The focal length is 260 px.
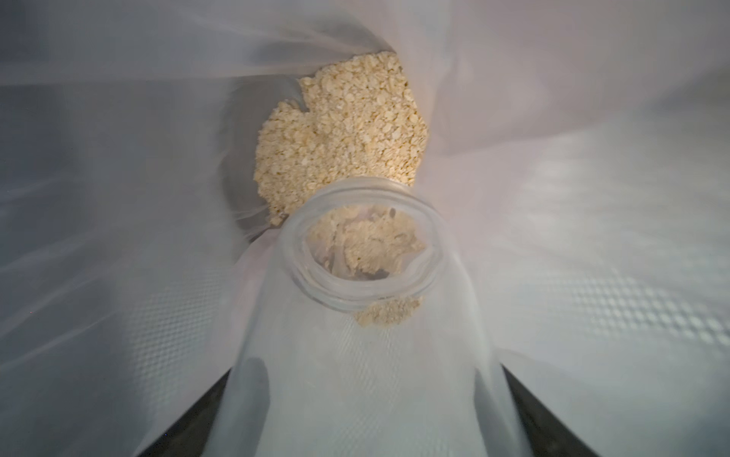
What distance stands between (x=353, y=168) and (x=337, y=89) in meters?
0.063

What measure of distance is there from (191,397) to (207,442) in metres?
0.074

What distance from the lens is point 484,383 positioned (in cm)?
9.3

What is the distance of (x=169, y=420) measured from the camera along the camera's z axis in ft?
0.401

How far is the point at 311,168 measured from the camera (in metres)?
0.236

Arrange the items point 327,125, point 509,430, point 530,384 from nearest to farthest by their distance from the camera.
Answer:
point 509,430 < point 530,384 < point 327,125

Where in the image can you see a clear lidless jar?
[363, 336]

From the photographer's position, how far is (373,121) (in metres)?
0.225

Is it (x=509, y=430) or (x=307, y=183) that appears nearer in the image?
(x=509, y=430)

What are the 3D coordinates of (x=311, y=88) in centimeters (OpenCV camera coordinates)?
(-4.6, -11.3, 22.2)

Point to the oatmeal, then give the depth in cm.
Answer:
(347, 130), 22.7 cm

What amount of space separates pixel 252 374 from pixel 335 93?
0.202m

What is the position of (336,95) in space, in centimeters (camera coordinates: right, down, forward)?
(-2.4, -10.7, 22.0)

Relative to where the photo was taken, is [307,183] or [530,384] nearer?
[530,384]

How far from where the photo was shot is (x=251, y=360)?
10.3cm

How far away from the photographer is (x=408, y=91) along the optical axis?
221 millimetres

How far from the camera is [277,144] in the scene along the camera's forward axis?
241mm

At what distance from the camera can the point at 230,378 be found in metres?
0.083

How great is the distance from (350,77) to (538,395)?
0.243 m
